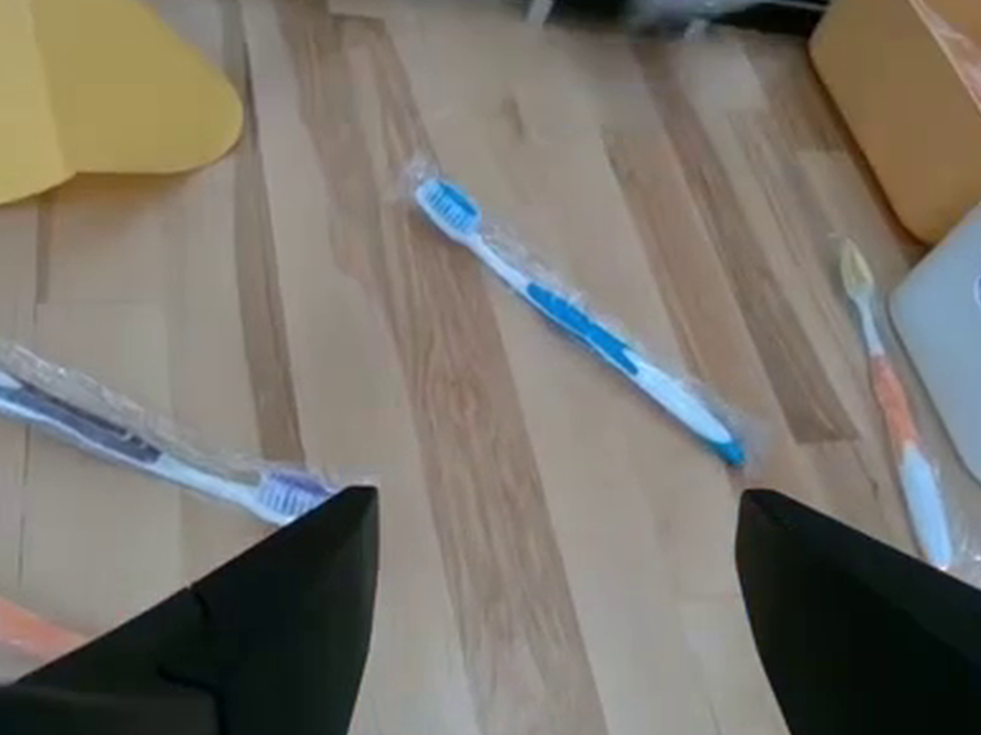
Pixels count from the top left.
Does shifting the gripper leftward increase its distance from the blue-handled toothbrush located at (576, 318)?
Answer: yes
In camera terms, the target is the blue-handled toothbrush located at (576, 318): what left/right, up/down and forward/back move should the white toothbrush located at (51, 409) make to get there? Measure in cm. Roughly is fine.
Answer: 18 cm to the right / 4 cm up / 9 cm forward
